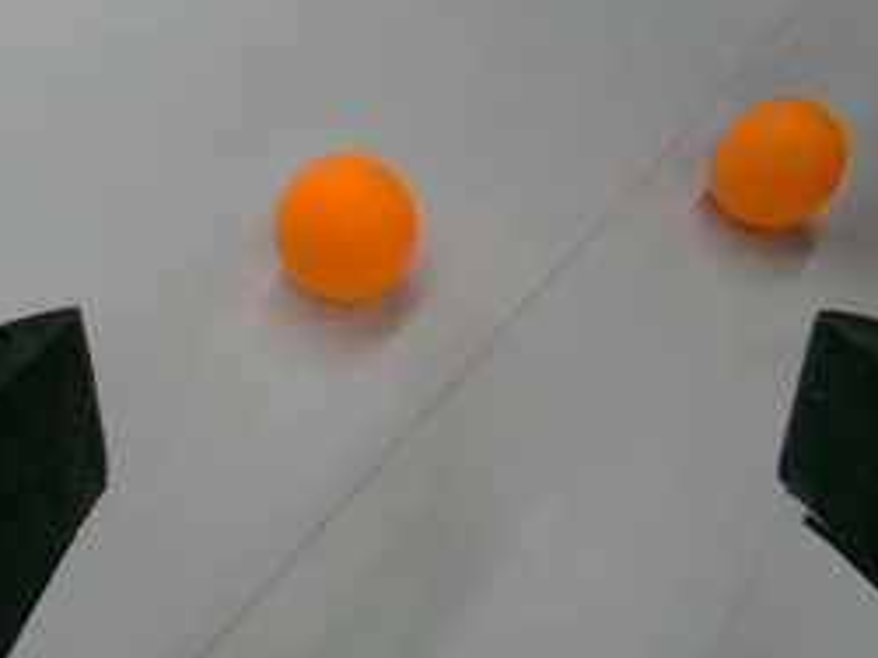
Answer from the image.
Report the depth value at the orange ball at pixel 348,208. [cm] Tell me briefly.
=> The orange ball at pixel 348,208 has a depth from the camera of 19.5 cm.
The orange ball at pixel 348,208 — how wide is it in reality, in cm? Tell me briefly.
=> In reality, the orange ball at pixel 348,208 is 3.7 cm wide.
